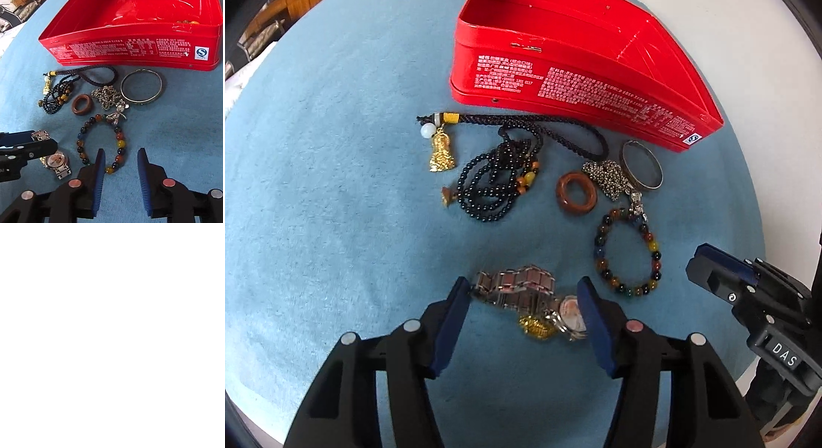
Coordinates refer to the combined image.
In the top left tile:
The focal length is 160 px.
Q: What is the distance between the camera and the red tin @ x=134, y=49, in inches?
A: 6.4 inches.
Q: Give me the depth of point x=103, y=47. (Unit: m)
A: 0.175 meters.
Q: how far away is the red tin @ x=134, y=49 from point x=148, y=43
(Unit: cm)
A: 2.0 centimeters.
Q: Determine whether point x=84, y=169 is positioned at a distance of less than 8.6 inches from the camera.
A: Yep.
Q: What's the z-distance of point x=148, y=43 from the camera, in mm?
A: 147 millimeters.
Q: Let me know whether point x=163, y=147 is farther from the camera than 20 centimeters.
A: Nope.
